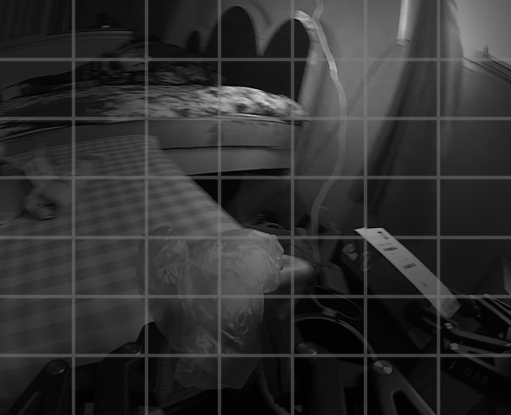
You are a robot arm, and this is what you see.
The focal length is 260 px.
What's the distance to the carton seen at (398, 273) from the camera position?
19.8 cm
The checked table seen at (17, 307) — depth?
13.3 cm
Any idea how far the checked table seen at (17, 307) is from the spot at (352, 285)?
101.6 cm
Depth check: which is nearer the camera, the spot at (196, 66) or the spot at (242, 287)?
The spot at (242, 287)
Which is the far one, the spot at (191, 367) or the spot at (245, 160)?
The spot at (245, 160)
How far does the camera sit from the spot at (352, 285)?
93.2 cm
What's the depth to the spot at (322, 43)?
92.5 cm
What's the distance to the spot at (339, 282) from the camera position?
89.7 cm
